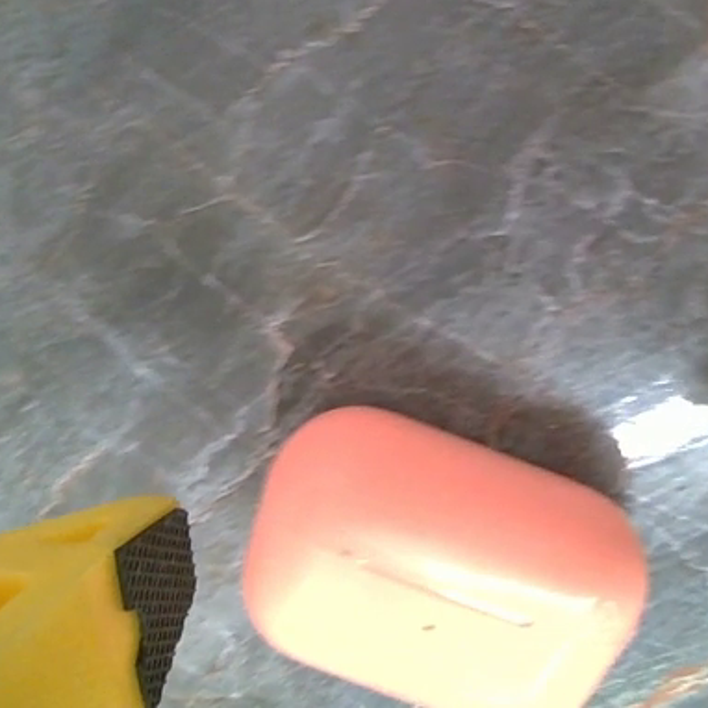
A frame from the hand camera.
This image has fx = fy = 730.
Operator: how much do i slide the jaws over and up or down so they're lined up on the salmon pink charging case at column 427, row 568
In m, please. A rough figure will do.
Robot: Just 0.01 m to the left and 0.01 m down.
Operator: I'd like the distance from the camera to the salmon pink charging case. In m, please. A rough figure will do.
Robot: The camera is 0.10 m from the salmon pink charging case.
